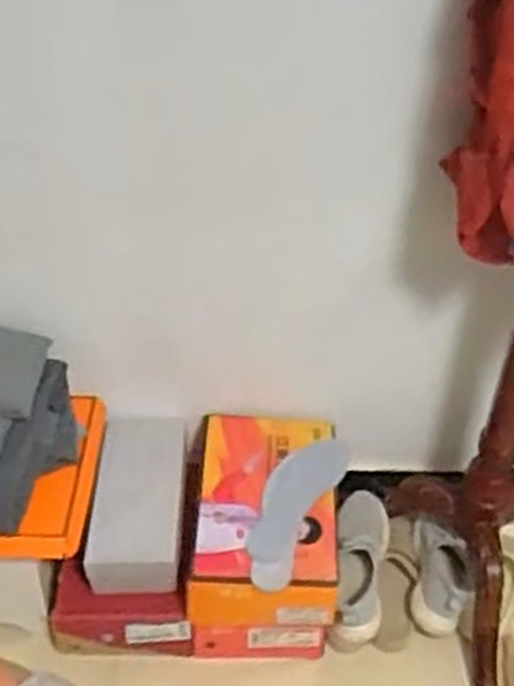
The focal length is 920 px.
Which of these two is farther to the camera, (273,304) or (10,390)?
(273,304)

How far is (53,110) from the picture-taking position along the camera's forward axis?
1.384 metres

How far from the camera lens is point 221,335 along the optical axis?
1603 millimetres

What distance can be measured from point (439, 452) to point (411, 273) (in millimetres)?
385

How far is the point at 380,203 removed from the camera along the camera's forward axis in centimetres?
147.0

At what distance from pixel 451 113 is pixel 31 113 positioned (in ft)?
2.036

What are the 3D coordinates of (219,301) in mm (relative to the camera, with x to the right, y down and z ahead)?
(-62, -71, 1583)

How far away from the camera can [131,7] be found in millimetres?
1226

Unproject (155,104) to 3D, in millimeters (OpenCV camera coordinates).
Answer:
(-152, -357, 1376)

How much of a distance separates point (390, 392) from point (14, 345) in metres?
0.620

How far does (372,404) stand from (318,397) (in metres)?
0.095

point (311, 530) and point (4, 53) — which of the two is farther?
point (311, 530)

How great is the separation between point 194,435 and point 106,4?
0.747 metres

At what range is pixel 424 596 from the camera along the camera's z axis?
5.135ft

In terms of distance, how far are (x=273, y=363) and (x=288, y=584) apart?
38.3 centimetres

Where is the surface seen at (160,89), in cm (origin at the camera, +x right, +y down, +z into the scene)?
(-14.2, -37.4, 135.3)

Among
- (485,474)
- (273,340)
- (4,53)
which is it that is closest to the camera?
(4,53)

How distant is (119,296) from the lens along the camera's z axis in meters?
1.586

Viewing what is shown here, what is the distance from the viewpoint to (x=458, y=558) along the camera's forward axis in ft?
5.129

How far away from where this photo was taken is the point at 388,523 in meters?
1.635

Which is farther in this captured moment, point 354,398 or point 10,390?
point 354,398

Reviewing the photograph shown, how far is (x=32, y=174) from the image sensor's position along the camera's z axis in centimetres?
146.3

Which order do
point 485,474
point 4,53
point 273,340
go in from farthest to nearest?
point 273,340 → point 485,474 → point 4,53
